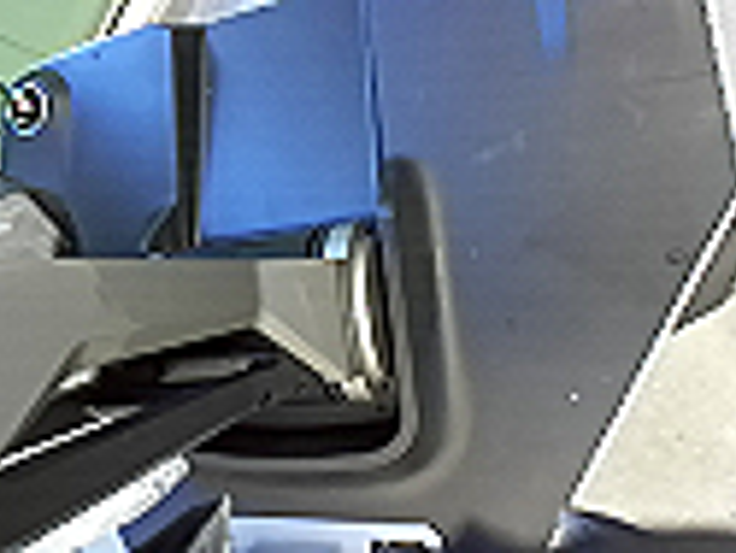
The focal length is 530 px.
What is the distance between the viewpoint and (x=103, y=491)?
0.517 ft

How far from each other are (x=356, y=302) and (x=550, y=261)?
5.43 inches

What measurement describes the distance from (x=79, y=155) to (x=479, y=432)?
44.6 centimetres

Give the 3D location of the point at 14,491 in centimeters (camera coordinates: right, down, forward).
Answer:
(-10.1, 6.2, 14.4)

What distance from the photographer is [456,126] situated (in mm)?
397

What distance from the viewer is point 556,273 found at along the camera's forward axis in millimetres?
366

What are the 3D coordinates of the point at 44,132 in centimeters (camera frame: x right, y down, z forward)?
(-32.8, -14.7, 51.4)

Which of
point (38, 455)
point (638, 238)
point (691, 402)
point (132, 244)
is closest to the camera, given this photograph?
point (38, 455)

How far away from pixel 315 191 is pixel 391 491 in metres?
0.248

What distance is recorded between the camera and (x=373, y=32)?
0.429 m

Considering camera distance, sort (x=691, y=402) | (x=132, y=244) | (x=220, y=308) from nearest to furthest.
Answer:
(x=220, y=308)
(x=132, y=244)
(x=691, y=402)

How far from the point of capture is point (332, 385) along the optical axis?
31.6 cm

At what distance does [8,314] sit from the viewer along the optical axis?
13.8 cm

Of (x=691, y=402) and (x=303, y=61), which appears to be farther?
(x=691, y=402)

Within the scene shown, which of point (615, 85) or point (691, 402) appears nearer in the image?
point (615, 85)

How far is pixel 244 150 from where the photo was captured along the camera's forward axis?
489 millimetres

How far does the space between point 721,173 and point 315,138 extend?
296mm

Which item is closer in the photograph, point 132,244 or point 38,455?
point 38,455

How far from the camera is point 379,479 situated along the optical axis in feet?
1.196

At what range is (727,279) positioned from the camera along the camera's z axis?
38.1 cm

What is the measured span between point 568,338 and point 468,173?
0.132 m

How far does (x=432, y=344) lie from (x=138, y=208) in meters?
0.302

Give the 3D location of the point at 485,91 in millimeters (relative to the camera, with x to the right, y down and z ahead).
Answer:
(85, -135, 394)
